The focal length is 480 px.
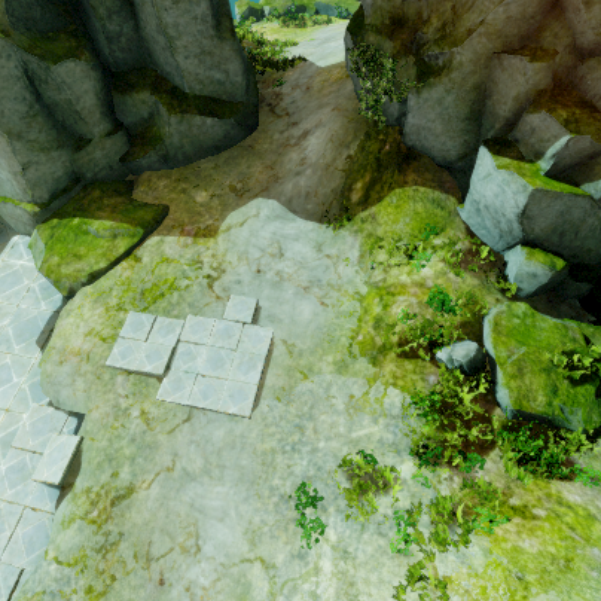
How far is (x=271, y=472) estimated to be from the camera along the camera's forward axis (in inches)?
426

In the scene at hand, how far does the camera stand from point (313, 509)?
10.3 m

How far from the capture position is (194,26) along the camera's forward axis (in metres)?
14.0

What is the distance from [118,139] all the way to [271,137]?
5256 millimetres

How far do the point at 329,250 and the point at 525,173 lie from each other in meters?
5.47

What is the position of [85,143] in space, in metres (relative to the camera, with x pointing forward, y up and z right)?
(15.24, 5.25, -7.15)

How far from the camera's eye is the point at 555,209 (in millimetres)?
10724

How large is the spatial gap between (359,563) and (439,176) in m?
9.34

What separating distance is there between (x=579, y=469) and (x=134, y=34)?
55.0 feet

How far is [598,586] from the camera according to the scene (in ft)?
22.8

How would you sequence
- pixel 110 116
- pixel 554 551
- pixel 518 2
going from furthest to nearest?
1. pixel 110 116
2. pixel 518 2
3. pixel 554 551

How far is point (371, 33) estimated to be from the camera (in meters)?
12.1

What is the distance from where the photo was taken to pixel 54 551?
1050 cm

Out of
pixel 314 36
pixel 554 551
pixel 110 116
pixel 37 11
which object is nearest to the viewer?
pixel 554 551

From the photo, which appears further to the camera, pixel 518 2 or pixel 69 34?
pixel 69 34

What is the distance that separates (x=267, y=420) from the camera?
11.5 m

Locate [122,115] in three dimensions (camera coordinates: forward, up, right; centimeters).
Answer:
(1562, 636, -607)

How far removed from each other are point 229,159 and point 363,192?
17.5 feet

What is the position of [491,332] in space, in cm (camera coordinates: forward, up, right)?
(1108, -68, 434)

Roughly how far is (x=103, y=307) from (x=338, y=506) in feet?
26.7

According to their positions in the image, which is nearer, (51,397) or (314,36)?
(51,397)

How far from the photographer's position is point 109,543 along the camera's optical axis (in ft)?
33.8
